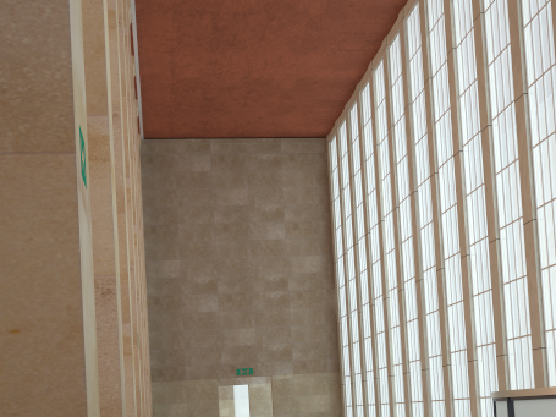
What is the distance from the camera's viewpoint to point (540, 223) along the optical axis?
2881cm

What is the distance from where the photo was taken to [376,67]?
1956 inches

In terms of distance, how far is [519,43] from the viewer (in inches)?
1178

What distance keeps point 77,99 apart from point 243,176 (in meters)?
55.0

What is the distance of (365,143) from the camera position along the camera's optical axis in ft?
173

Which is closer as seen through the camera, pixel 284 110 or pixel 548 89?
pixel 548 89

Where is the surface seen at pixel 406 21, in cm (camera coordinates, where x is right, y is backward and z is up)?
(514, -4380, 740)

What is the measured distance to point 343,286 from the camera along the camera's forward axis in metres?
60.2

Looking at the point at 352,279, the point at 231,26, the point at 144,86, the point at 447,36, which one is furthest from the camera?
the point at 352,279

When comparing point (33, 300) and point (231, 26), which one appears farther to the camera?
point (231, 26)

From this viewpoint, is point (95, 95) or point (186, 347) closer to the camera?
point (95, 95)

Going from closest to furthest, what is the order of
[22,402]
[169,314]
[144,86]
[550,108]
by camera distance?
1. [22,402]
2. [550,108]
3. [144,86]
4. [169,314]

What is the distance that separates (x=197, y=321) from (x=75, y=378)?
5424 cm

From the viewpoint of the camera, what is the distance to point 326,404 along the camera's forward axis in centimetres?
6106

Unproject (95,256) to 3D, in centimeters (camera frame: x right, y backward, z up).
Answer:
(-228, -1405, -62)

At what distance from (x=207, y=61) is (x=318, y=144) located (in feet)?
49.7

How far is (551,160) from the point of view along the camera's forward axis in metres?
28.0

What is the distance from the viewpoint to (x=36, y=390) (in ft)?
23.8

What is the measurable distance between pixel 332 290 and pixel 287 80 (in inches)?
575

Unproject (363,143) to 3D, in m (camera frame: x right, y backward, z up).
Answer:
(4.16, -52.93, 3.12)

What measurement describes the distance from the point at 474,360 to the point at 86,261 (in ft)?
92.5

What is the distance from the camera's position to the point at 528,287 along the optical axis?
29401mm

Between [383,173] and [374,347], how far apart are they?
335 inches
